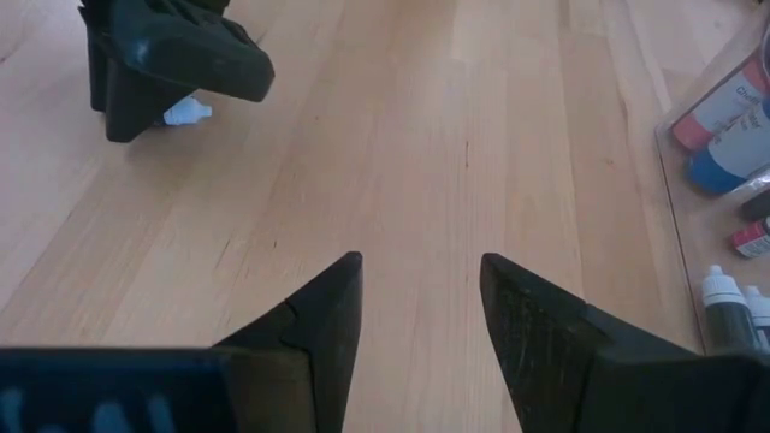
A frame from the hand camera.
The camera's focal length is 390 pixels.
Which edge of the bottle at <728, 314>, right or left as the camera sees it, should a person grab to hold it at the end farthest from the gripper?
Right.
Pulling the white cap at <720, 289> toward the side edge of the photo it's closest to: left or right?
Right.
